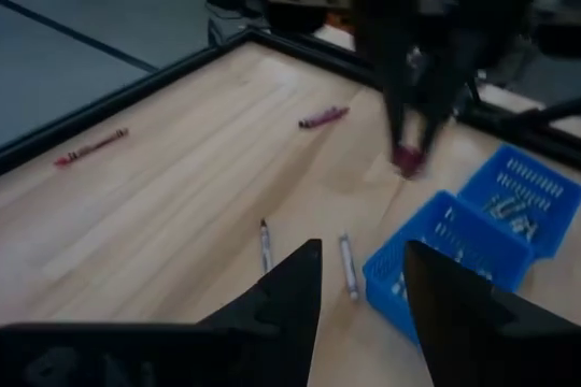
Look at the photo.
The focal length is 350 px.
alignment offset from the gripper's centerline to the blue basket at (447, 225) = right 12.0 centimetres, down 11.4 centimetres
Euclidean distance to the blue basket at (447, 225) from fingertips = 31.8 centimetres
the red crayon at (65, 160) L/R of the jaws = left
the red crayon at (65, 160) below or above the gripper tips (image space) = above
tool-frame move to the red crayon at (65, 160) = left 32.5 centimetres, down 4.3 centimetres, forward 29.5 centimetres
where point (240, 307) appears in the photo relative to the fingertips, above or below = below
